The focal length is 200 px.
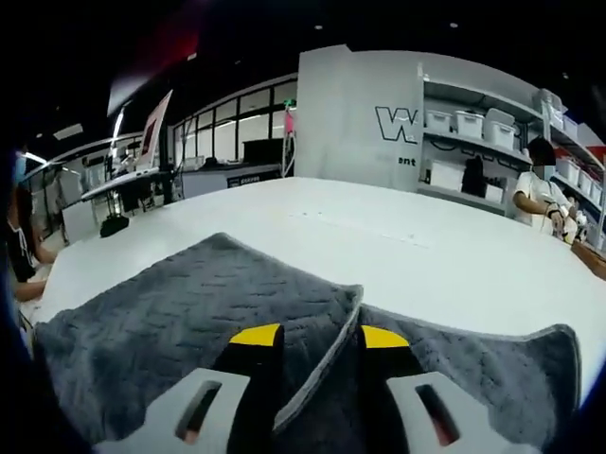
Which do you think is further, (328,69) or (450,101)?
(328,69)

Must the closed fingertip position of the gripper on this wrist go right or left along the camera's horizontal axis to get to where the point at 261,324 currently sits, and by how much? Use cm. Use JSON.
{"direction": "left", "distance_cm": 5.1}

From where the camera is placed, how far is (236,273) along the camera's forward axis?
19.5 cm

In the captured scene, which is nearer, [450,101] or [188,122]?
[450,101]

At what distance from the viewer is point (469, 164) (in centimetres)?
159.7

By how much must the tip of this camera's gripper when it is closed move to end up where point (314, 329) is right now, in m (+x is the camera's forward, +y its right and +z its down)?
(0.008, -0.011, 0.014)

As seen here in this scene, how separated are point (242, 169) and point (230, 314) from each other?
224.4 cm

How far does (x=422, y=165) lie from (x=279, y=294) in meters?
2.295

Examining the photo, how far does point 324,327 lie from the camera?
0.137 metres

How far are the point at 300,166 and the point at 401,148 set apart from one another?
4.526 ft

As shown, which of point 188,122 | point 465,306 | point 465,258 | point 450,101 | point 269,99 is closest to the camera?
point 465,306

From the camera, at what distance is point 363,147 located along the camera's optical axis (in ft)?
7.605

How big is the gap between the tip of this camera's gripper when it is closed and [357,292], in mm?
47

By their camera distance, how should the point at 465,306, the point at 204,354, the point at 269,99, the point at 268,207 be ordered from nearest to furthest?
the point at 204,354 → the point at 465,306 → the point at 268,207 → the point at 269,99

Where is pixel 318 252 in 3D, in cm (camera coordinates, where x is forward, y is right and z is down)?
(27.2, 0.6, 2.2)

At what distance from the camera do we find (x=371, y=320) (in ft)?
0.493

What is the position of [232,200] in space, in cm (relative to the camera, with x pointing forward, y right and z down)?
(56.0, -24.6, -10.9)

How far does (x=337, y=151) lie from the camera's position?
2.448 meters

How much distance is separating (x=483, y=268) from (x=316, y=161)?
8.476ft

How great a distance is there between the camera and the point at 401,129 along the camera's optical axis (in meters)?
2.031

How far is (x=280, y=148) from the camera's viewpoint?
2.922m

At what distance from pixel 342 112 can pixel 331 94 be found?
12.27 inches

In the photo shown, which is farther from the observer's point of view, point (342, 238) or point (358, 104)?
point (358, 104)

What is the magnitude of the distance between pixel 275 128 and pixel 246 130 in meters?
0.752

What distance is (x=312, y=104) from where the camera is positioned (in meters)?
2.303

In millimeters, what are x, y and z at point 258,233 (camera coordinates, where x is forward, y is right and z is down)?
(327, -92, -5)

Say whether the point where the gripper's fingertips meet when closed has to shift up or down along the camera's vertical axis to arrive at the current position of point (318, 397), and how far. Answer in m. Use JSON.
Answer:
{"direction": "down", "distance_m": 0.038}
